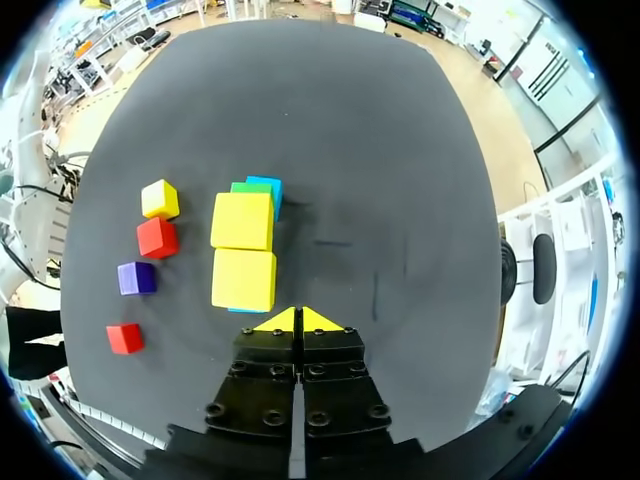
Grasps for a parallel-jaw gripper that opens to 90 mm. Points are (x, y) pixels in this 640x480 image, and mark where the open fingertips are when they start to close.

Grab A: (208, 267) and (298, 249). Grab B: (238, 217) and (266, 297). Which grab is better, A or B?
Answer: A

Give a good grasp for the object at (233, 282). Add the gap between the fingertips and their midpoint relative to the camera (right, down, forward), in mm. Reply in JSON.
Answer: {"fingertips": [[211, 254], [294, 257]], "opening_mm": 55, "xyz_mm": [-35, 15, 130]}

